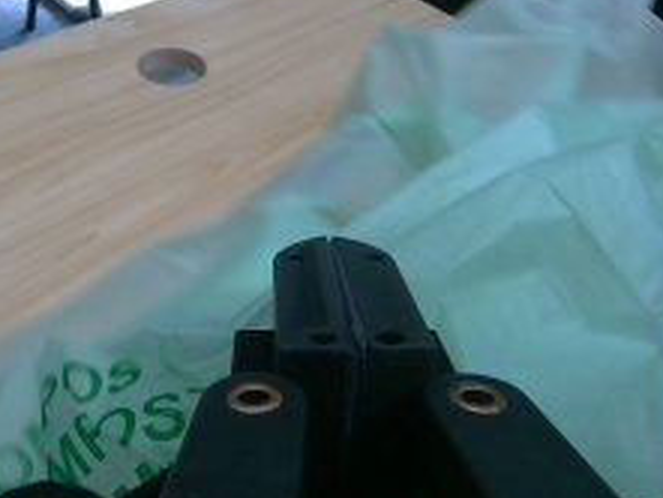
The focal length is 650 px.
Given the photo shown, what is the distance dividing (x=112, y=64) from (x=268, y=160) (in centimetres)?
14.7

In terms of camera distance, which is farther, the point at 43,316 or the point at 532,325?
the point at 43,316

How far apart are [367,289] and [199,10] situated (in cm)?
49.4

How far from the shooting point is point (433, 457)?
7.3 cm

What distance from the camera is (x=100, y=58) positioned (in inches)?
18.24

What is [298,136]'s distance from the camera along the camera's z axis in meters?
0.439

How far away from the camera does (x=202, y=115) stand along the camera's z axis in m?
0.437

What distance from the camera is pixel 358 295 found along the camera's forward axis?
9.4 cm

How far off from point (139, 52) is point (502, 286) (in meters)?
0.408

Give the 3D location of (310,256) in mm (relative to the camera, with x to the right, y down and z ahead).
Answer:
(-4, 1, 113)

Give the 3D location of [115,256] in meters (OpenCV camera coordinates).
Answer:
(-0.116, 0.004, 0.340)

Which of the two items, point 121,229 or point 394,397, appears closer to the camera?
point 394,397

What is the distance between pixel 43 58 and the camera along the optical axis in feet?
1.482

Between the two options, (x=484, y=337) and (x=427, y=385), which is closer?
(x=427, y=385)

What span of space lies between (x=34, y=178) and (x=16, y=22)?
1423 millimetres

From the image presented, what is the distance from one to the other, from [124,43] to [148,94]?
0.227ft

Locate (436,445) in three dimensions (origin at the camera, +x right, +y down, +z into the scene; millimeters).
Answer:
(11, 21, 71)

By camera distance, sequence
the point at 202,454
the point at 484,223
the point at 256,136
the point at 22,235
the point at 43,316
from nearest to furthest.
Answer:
1. the point at 202,454
2. the point at 484,223
3. the point at 43,316
4. the point at 22,235
5. the point at 256,136

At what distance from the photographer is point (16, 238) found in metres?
0.336

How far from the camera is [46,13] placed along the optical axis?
61.98 inches

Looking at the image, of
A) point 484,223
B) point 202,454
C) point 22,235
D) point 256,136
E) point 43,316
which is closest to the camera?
point 202,454

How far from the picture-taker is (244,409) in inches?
2.78
